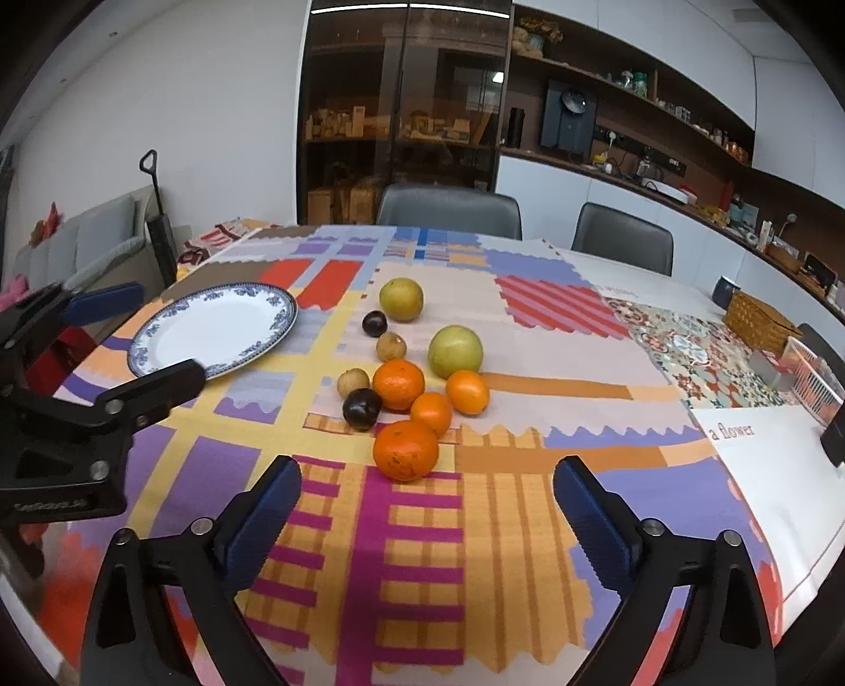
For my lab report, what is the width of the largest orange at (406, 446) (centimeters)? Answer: I'd say 4.0 cm.
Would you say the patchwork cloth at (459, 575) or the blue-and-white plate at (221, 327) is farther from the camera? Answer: The blue-and-white plate is further.
